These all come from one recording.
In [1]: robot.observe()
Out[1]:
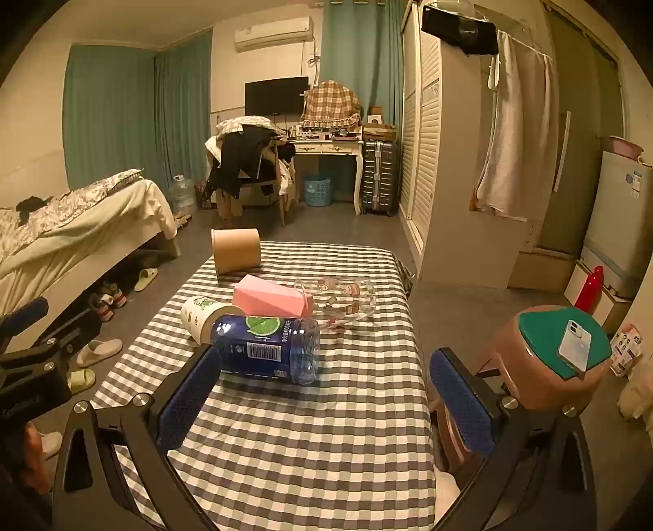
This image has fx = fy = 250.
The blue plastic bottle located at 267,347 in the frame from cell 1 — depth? 22.5 cm, roughly.
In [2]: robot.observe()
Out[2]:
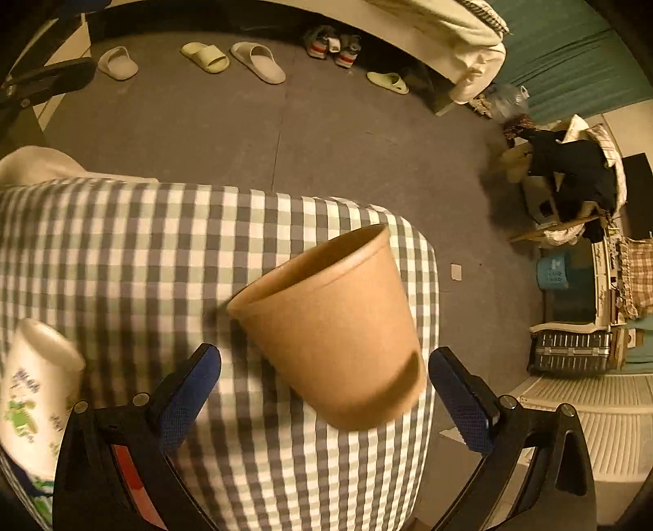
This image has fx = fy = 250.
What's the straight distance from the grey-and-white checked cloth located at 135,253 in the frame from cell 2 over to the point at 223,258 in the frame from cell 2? approx 6.0 cm
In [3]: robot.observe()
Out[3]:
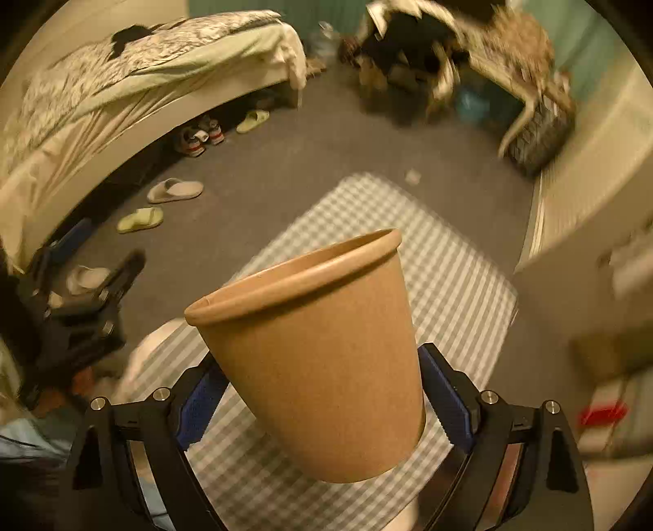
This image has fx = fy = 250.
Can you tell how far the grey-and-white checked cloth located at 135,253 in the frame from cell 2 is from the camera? The grey-and-white checked cloth located at 135,253 in the frame from cell 2 sits about 12.2 cm away.
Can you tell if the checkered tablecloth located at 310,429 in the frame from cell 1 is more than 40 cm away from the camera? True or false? false
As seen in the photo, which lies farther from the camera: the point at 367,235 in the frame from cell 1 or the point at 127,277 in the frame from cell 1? Looks like the point at 367,235 in the frame from cell 1.
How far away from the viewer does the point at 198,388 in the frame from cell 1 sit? 8.0 cm from the camera.
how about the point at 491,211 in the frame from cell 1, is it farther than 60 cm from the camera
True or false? true
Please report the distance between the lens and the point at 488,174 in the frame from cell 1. About 95.8 cm from the camera.
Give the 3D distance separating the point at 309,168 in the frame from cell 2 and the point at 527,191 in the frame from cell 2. Around 181.6 cm, point to point.
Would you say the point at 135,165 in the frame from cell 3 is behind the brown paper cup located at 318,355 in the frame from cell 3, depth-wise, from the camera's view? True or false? true
